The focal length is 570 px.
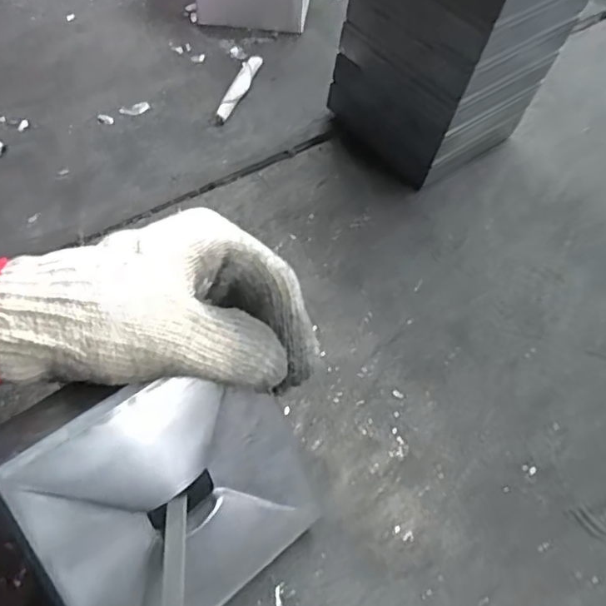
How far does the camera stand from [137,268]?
252mm

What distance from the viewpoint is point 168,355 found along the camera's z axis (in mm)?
247

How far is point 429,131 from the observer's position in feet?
1.539

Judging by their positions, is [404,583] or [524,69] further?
[524,69]

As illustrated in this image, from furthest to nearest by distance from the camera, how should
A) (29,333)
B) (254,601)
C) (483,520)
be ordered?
1. (483,520)
2. (254,601)
3. (29,333)

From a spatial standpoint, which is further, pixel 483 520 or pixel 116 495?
pixel 483 520

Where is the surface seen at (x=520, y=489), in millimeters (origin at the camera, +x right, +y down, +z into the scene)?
(125, 105, 383)

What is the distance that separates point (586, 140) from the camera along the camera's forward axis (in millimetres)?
574

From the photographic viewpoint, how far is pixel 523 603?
0.352m

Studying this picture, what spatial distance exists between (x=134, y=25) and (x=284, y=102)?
223mm

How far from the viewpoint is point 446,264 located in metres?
0.480

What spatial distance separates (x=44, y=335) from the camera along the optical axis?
0.244m

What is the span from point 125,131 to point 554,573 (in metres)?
0.468

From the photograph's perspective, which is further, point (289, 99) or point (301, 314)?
point (289, 99)

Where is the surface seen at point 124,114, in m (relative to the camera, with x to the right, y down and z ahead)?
(-0.182, -0.192, 0.541)

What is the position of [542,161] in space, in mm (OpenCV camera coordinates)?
(227, -140, 562)

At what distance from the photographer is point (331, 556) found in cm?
35.2

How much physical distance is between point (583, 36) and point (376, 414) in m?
0.541

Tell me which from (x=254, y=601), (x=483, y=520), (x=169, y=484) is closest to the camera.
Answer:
(x=169, y=484)

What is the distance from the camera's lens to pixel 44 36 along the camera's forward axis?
1.985 ft

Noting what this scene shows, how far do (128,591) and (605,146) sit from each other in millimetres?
549

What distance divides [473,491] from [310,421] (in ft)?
0.334

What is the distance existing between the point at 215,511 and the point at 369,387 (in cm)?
15.2
